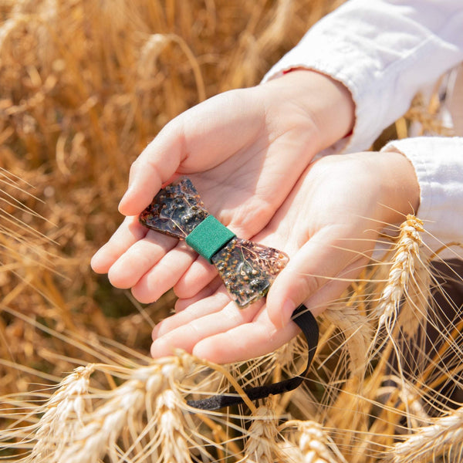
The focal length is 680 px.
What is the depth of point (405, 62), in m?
0.61
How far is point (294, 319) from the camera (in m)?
0.46
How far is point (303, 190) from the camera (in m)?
0.54
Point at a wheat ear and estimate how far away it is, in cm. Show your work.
Location: (400, 273)
Opposite edges: (376, 336), (415, 217)
Size in the image = sqrt((415 - 376)^2 + (336 - 217)^2) = 125 px
Real size: about 7.8 cm
Distance from the camera = focal length * real size / size in the image = 680 * 7.8 / 125 = 42.4 cm
